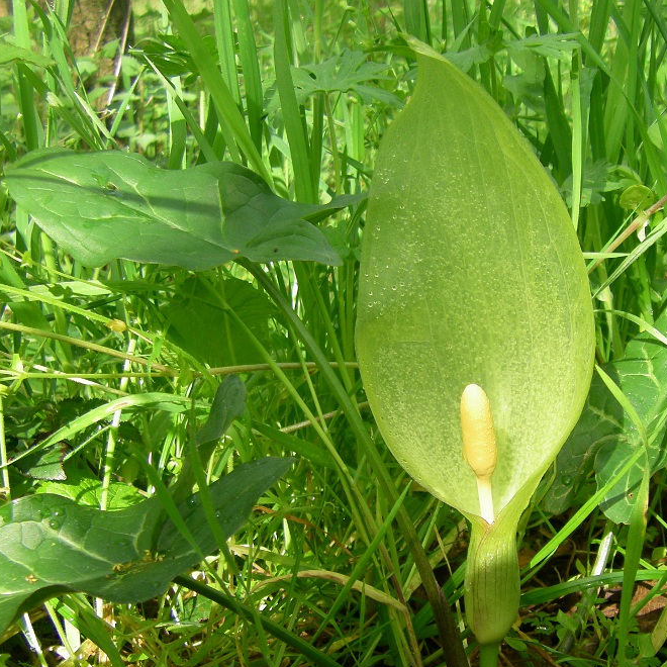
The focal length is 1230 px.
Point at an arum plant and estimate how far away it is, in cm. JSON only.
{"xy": [473, 325], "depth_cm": 49.9}
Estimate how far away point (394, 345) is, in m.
0.500
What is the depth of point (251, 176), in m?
0.528
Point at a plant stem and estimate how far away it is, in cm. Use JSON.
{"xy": [405, 523], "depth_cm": 47.6}
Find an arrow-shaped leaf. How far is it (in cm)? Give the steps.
Pixel: (164, 210)
Edges: (9, 189), (327, 241)
Apparent size = sqrt((327 - 9)**2 + (241 - 189)**2) = 322 px
Physical size ~ 13.4 cm
Distance from the camera = focal length * physical size / apparent size = 1230 * 13.4 / 322 = 51.2 cm
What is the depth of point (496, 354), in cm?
50.0
